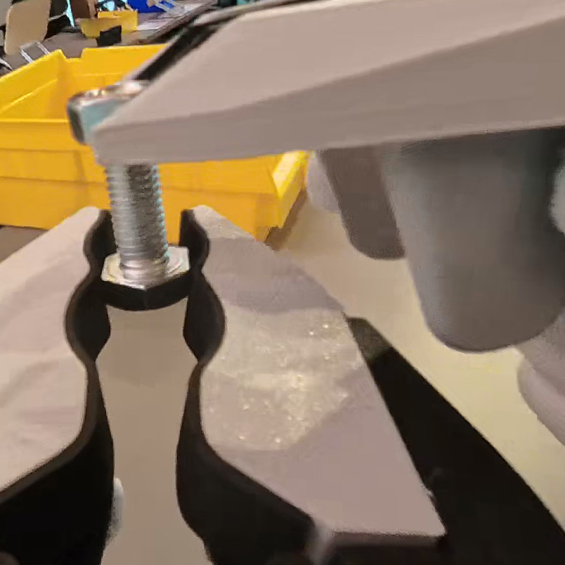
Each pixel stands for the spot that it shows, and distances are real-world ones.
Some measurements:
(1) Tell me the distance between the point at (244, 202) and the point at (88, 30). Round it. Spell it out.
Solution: One hundred thirty-one inches
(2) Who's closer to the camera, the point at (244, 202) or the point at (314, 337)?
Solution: The point at (314, 337)
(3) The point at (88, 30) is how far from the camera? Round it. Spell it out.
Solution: One hundred twenty-four inches
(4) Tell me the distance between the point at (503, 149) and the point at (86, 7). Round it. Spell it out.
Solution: One hundred eighty-six inches
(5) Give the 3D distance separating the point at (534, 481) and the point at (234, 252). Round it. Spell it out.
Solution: Eight inches
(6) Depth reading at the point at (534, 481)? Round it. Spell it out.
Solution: Eleven inches
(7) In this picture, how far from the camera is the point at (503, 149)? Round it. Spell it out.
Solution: Three inches
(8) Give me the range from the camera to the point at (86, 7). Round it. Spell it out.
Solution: One hundred fifty-nine inches
